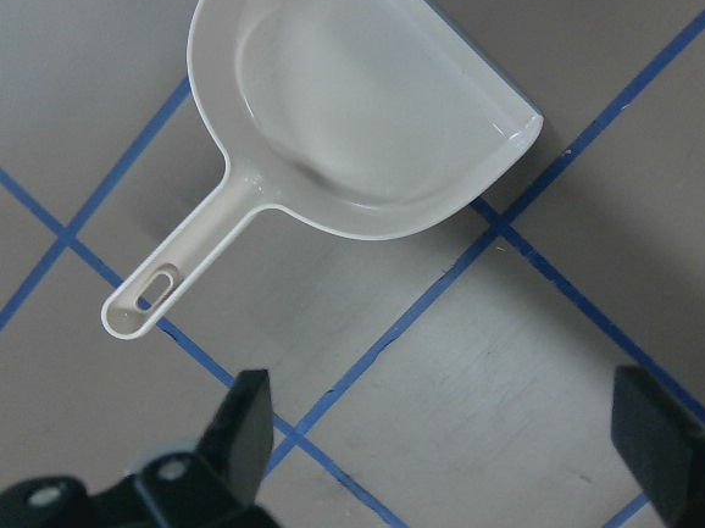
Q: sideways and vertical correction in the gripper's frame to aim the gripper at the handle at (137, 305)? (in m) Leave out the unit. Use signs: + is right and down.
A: (-0.181, 0.047)
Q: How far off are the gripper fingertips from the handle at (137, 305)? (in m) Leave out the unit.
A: 0.266
